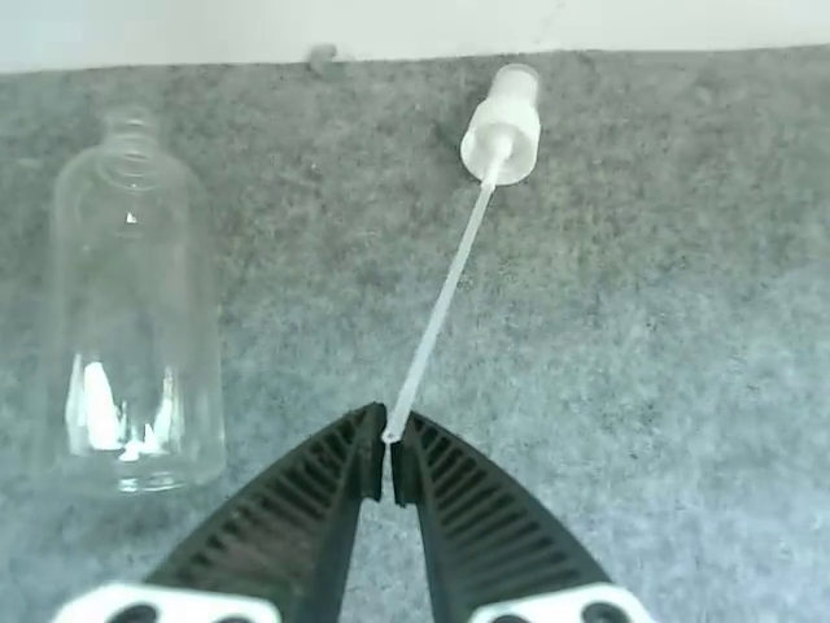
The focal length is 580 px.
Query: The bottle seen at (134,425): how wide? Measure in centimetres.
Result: Approx. 5.1 centimetres
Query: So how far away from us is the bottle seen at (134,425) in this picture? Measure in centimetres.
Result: Approx. 16.8 centimetres
